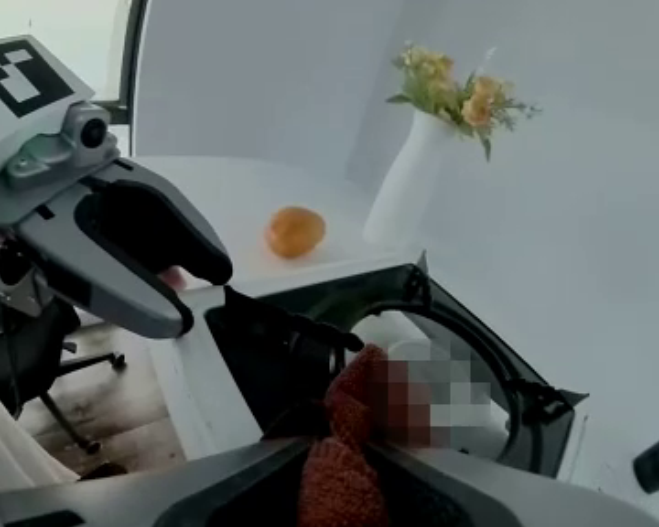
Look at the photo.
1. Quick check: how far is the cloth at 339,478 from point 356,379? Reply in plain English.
42 millimetres
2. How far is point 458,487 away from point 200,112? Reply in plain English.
Around 1261 millimetres, point to point.
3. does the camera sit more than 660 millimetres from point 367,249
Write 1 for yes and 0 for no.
0
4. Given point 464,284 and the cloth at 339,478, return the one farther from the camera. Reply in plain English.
Point 464,284 is the more distant one.
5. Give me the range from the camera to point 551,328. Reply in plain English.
Looks like 777 millimetres.
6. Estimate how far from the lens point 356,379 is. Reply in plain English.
Maybe 111 millimetres.
